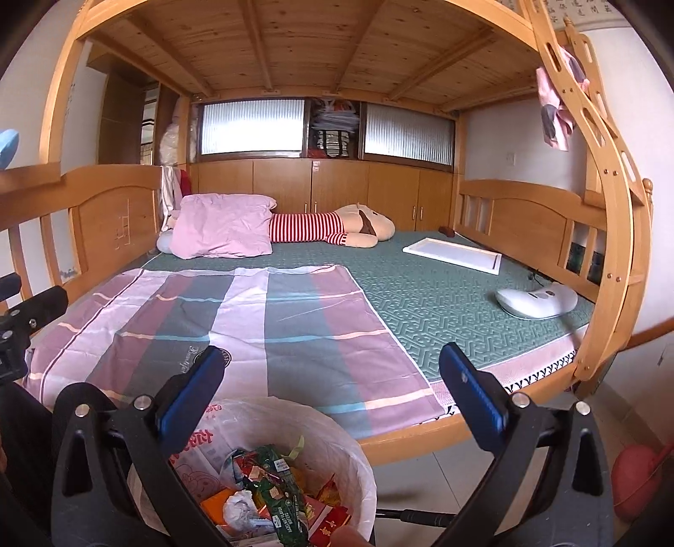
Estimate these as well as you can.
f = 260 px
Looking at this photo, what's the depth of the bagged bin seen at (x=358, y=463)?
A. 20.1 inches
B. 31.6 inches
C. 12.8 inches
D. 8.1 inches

D

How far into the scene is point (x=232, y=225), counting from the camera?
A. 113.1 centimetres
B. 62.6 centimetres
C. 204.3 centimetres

A

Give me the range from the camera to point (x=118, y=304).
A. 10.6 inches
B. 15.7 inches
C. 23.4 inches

C

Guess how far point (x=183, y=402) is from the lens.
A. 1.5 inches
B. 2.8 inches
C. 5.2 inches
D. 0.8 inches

B

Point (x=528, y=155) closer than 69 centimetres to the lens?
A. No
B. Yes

A

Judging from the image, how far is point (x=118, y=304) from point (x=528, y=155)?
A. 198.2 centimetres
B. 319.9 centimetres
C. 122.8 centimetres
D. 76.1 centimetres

A

